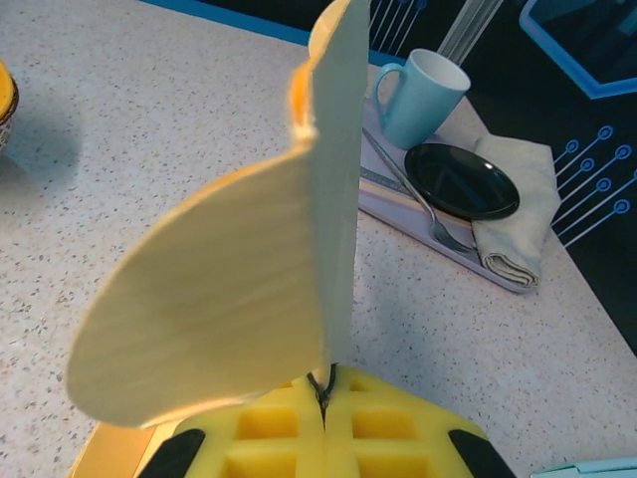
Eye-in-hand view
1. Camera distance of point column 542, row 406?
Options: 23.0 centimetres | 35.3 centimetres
35.3 centimetres
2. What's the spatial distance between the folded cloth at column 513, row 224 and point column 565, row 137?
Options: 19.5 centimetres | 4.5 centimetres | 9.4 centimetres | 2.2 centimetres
19.5 centimetres
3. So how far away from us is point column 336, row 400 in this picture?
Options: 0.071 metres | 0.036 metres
0.071 metres
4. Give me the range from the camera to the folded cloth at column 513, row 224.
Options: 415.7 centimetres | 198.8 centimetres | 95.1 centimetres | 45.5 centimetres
45.5 centimetres
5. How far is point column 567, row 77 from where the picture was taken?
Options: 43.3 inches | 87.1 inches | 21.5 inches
21.5 inches
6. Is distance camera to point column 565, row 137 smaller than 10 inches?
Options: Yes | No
No
